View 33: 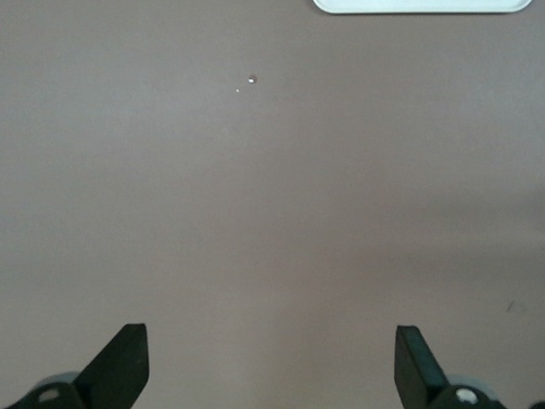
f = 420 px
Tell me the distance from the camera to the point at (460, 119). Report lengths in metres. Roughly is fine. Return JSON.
{"answer_m": 0.58}
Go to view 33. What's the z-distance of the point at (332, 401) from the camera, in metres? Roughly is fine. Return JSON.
{"answer_m": 0.66}
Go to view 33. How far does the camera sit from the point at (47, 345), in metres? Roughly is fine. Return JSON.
{"answer_m": 0.68}
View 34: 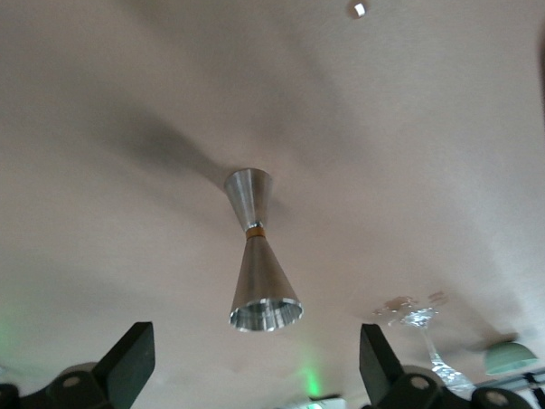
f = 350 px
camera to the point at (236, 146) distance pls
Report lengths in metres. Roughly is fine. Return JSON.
{"answer_m": 0.26}
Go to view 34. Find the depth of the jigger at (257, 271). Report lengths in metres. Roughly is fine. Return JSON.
{"answer_m": 0.22}
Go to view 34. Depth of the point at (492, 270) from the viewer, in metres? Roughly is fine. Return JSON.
{"answer_m": 0.52}
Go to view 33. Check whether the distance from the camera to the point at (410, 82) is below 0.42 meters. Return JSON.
{"answer": false}
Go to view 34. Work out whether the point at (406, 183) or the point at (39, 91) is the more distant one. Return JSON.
{"answer": "point at (406, 183)"}
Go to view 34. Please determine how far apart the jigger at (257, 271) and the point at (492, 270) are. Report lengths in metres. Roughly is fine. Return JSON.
{"answer_m": 0.46}
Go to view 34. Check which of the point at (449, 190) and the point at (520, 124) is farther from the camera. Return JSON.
{"answer": "point at (449, 190)"}
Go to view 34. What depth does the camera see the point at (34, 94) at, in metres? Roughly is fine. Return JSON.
{"answer_m": 0.21}
